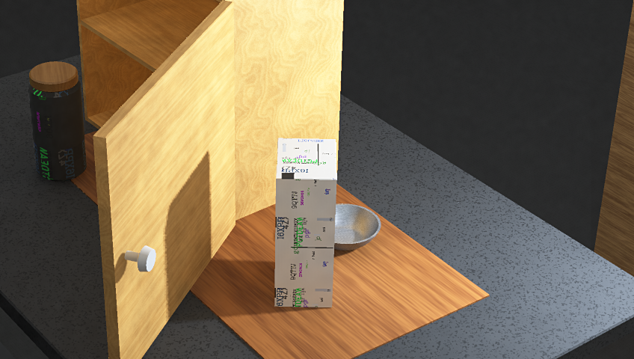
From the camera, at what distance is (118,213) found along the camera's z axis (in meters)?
1.420

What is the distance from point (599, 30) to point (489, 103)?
0.627 m

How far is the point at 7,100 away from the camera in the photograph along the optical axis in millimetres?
2064

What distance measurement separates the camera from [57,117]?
181.5 centimetres

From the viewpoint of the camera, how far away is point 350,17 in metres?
4.351

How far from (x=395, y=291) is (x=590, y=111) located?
2.316m

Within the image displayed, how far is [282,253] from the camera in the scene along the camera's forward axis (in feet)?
5.275

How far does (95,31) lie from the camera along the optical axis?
1.908 meters

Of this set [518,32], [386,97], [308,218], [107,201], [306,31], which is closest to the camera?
[107,201]

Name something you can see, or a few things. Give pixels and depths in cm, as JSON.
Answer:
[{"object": "bowl", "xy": [354, 226], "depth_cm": 178.7}, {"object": "jar", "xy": [57, 121], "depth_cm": 181.8}]

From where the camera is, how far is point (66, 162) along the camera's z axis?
6.079 feet

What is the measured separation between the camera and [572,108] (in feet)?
12.744

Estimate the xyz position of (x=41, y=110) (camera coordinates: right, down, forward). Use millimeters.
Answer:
(-358, -90, 1811)

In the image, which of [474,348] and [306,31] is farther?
[306,31]

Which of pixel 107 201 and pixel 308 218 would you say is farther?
pixel 308 218

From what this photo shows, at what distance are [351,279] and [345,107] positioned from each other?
0.436m

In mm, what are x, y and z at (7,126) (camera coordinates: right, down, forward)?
(-444, -77, 2000)

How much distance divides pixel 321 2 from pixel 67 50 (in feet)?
8.188
